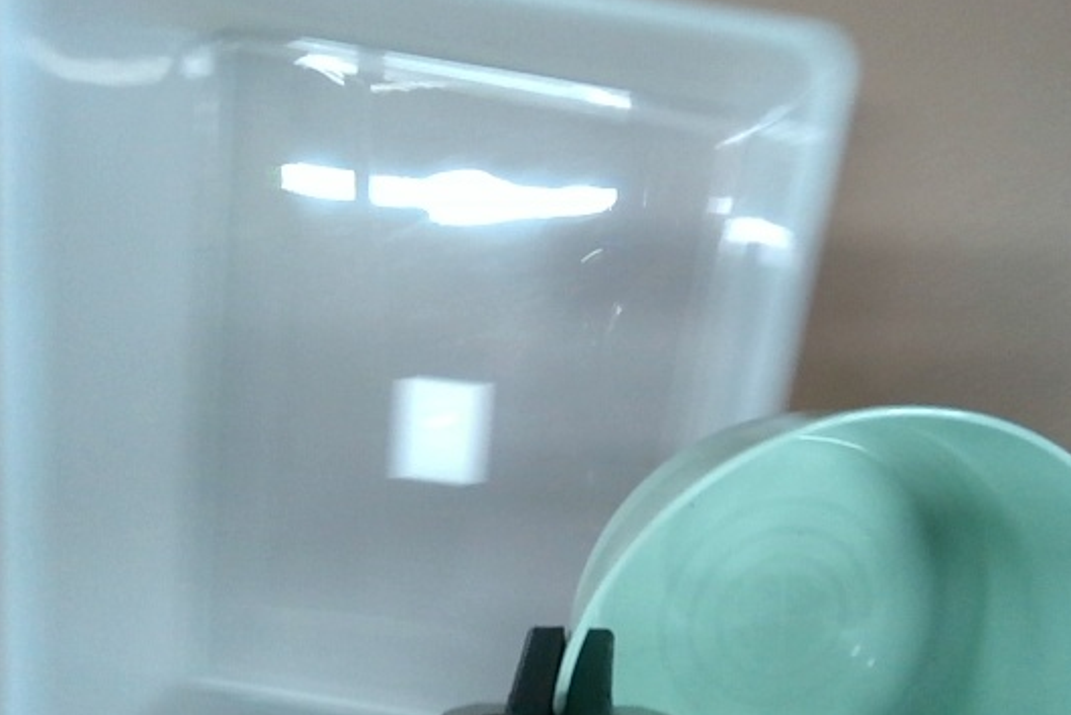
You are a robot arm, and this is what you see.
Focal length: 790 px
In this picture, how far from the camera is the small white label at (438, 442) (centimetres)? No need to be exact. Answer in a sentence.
The estimated depth of the small white label at (438, 442) from the camera is 35 cm.
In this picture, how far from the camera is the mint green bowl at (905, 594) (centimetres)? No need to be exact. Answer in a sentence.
The estimated depth of the mint green bowl at (905, 594) from the camera is 19 cm.
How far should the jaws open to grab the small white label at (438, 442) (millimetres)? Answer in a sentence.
From the image, the width of the small white label at (438, 442) is estimated at 44 mm.
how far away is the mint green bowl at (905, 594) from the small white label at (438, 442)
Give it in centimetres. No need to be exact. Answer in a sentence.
The distance of the small white label at (438, 442) from the mint green bowl at (905, 594) is about 22 cm.
